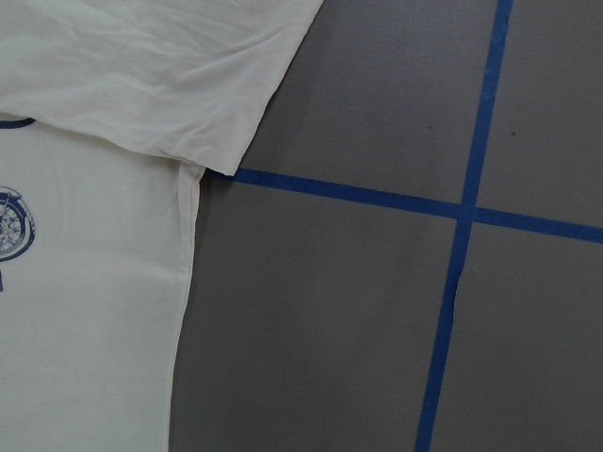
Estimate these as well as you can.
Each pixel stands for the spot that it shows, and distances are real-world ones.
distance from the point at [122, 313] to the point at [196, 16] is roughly 20 cm
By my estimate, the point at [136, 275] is 29 cm from the camera.
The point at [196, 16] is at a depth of 29 cm.
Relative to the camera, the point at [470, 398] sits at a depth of 29 cm.
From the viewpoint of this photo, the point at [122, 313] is 29 cm away.
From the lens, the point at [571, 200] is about 29 cm away.
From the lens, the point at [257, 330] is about 29 cm away.
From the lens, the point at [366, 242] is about 29 cm away.
